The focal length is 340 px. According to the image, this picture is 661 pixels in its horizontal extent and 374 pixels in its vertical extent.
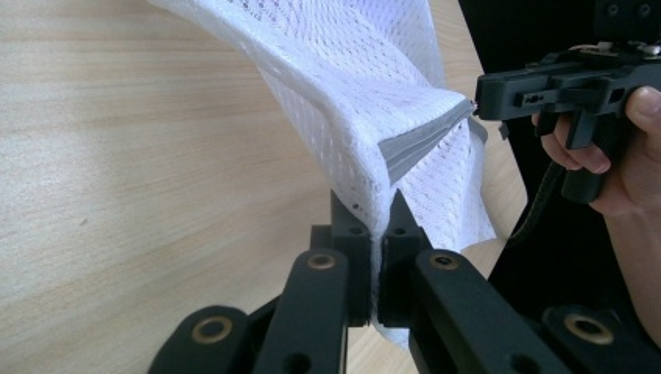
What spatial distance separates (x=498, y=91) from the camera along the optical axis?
19.1 cm

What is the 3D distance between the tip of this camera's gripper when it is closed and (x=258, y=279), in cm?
6.7

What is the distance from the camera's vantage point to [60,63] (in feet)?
0.369

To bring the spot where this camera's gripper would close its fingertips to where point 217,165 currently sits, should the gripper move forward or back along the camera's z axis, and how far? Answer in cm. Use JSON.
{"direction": "forward", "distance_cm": 3.5}

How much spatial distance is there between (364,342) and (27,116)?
185 millimetres

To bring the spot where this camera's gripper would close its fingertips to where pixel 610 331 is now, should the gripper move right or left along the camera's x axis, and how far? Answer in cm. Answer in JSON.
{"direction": "right", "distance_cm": 3.5}

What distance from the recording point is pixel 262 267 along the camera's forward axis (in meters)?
0.155

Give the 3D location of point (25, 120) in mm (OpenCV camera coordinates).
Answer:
(-93, -20, 103)

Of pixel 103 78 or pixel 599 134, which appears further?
pixel 599 134

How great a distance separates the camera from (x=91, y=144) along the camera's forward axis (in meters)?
0.114

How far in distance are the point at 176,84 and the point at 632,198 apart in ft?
0.998

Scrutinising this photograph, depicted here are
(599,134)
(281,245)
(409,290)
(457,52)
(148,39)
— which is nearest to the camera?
(409,290)

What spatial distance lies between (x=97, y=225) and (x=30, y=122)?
0.037 m

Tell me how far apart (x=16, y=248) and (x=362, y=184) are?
0.100m

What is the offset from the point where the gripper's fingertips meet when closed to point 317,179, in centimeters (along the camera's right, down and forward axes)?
(-1.7, -1.2, 8.1)

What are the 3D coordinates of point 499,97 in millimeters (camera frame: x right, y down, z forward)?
(96, -51, 192)

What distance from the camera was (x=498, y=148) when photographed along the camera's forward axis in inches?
19.01

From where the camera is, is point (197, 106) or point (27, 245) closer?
point (27, 245)

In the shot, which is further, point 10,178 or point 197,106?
point 197,106

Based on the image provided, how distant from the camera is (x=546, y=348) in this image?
0.048 metres

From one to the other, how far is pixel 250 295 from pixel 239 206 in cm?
3.9

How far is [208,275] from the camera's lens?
0.445 ft

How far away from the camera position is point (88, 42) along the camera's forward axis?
12.0 centimetres

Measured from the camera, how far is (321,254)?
7.5cm

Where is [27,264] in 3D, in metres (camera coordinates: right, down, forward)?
(-0.087, 0.022, 0.097)

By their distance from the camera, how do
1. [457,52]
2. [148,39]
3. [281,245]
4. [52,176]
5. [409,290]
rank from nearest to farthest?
[409,290], [52,176], [148,39], [281,245], [457,52]
